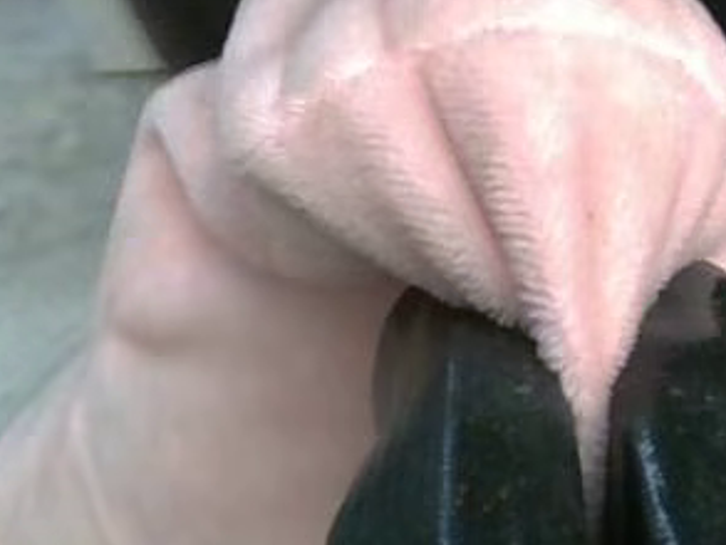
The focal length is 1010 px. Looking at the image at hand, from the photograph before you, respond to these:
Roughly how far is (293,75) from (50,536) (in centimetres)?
9.7

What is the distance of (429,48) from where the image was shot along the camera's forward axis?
0.254ft

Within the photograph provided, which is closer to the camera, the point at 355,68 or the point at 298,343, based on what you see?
the point at 355,68

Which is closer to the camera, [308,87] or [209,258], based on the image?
[308,87]

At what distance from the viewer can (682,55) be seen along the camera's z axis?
0.082 m

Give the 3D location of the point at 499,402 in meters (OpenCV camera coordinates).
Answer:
(0.009, 0.008, 0.065)

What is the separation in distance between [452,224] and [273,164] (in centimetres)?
1.7

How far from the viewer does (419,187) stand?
0.243 feet

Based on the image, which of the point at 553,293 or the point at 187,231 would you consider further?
the point at 187,231

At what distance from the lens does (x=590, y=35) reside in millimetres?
79

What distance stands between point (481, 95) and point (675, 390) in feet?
0.085

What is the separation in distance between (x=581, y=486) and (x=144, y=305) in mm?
76

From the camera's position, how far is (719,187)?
0.087 meters

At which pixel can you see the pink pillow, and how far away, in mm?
(509, 117), 74 mm

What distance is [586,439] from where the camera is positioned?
0.222 ft

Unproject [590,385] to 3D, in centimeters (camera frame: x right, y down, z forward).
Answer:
(1.6, 0.8, 6.8)

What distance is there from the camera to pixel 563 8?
0.260ft

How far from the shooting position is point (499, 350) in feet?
0.226
